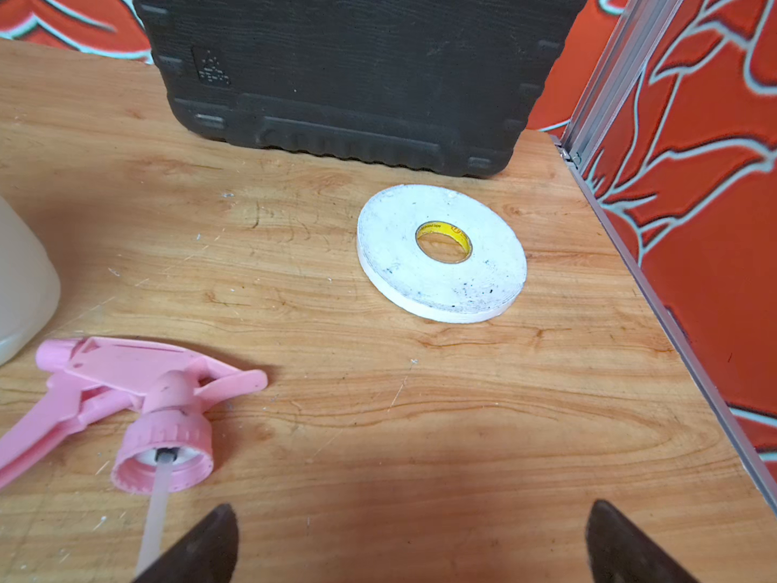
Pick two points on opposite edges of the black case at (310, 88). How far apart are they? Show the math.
Physical span ~ 26.2 cm
Endpoints: (166, 88), (542, 88)
Apparent span = 542 - 166 = 376 px
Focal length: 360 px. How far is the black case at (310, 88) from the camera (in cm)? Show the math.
Depth = focal length * physical span / apparent span = 360 * 26.2 / 376 = 25.1 cm
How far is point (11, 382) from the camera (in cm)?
15.6
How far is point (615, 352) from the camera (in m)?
0.239
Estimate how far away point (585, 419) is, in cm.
20.3
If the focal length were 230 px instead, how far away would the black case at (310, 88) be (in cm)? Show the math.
Depth = focal length * physical span / apparent span = 230 * 26.2 / 376 = 16.0 cm
